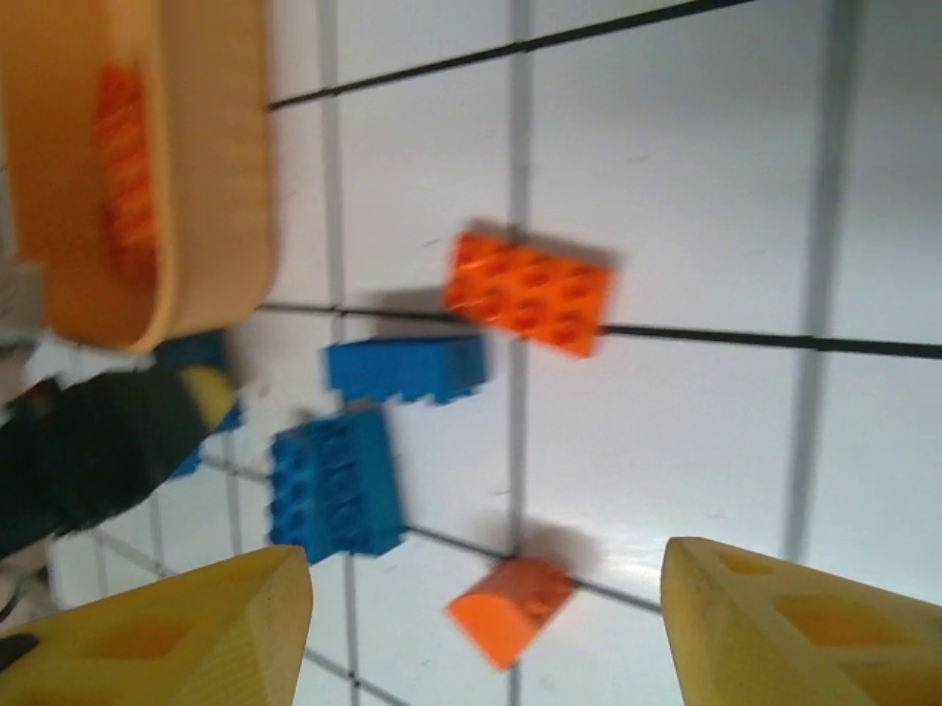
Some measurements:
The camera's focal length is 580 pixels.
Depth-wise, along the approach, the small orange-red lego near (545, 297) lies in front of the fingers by 12.6 centimeters.
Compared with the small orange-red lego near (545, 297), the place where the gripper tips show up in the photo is lower.
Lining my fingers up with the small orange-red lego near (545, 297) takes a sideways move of 2.4 centimeters to the right.
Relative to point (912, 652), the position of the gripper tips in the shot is higher.
